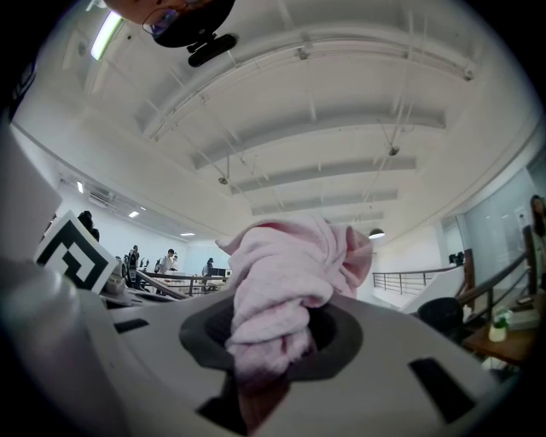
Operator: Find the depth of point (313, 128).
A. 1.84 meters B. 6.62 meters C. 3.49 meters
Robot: A.
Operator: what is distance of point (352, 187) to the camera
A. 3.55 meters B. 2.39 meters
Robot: A.
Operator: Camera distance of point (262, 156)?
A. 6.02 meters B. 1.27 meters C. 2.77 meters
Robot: C.
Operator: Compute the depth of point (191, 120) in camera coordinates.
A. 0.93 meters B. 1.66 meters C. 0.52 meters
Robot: B.
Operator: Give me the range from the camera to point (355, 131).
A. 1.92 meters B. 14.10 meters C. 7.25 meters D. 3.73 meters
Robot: A.
